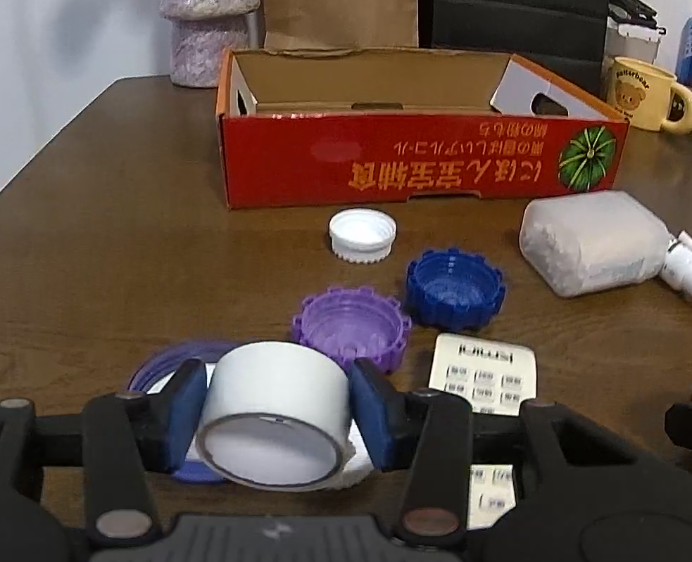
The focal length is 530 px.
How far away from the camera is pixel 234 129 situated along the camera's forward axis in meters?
0.321

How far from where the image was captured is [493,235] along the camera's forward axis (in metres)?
0.349

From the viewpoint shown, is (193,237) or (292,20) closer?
(193,237)

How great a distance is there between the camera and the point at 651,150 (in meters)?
0.525

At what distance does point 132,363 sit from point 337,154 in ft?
0.628

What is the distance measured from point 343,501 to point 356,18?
0.586 meters

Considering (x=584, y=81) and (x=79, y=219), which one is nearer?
(x=79, y=219)

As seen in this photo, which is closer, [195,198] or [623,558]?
[623,558]

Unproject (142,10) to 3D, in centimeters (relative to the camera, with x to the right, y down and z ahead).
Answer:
(-28.2, -38.4, 63.6)

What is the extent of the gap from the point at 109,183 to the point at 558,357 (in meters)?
0.349

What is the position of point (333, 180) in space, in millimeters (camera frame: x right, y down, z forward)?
(-8, -69, 357)

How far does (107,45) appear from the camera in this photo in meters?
0.658

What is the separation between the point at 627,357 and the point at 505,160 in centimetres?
17.7

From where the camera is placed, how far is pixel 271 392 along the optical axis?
0.129 metres

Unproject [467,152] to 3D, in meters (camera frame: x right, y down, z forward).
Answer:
(0.088, -0.090, 0.361)

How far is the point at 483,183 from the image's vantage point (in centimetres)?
38.0

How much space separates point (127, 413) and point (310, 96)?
49.2 cm

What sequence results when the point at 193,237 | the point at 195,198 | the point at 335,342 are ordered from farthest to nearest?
1. the point at 195,198
2. the point at 193,237
3. the point at 335,342

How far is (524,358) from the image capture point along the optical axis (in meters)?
0.222

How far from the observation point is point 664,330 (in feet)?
0.894

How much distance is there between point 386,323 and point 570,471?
17.0 cm

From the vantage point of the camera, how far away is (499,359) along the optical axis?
0.725 ft

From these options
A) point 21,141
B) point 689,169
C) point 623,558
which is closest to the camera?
point 623,558
